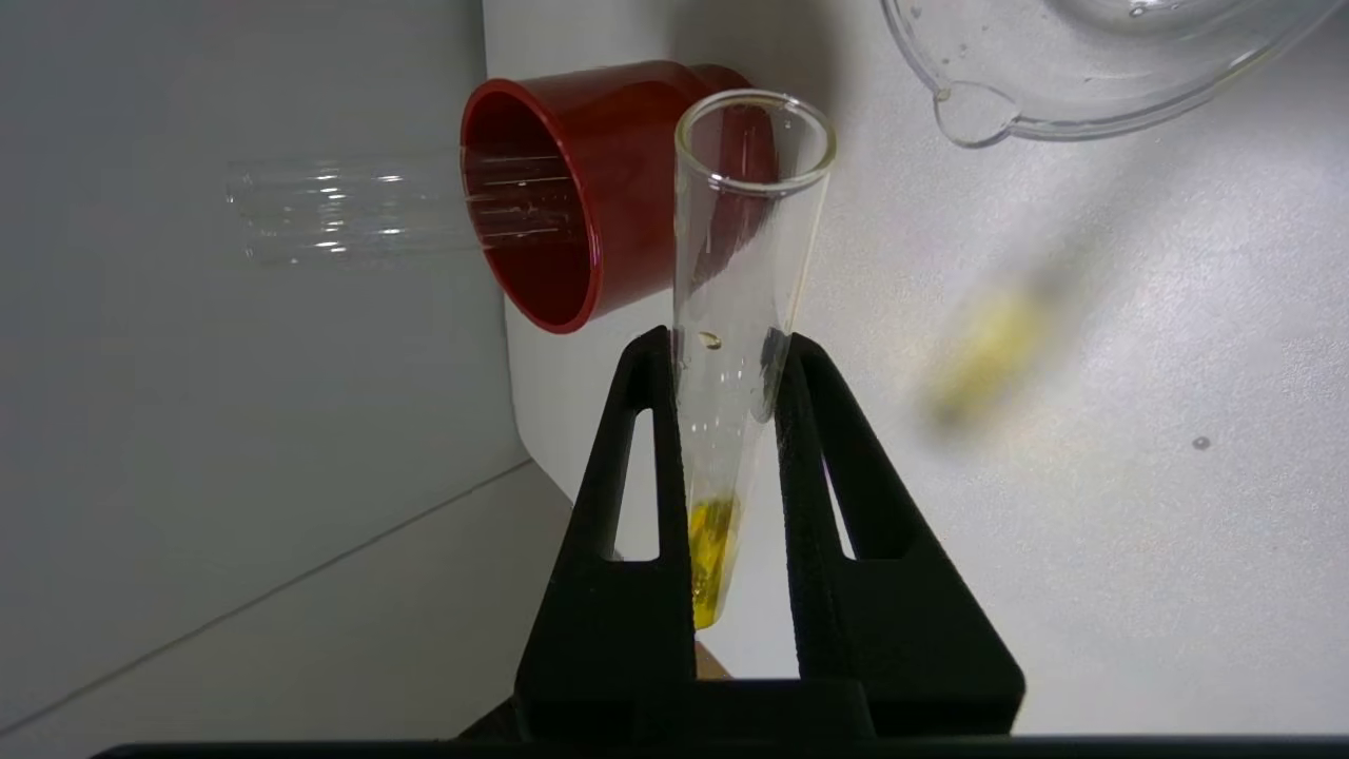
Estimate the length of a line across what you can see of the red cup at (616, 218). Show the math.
True size ~ 7.6 cm
Endpoints: (599, 69), (626, 304)
Size in the image = sqrt((626 - 599)**2 + (304 - 69)**2) = 237 px
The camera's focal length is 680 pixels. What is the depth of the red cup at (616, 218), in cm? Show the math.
Depth = focal length * true size / size in the image = 680 * 7.6 / 237 = 21.8 cm
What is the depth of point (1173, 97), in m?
0.13
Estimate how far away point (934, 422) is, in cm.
24.3
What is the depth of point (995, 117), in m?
0.15
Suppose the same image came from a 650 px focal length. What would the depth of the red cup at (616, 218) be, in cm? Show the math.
Depth = focal length * true size / size in the image = 650 * 7.6 / 237 = 20.8 cm
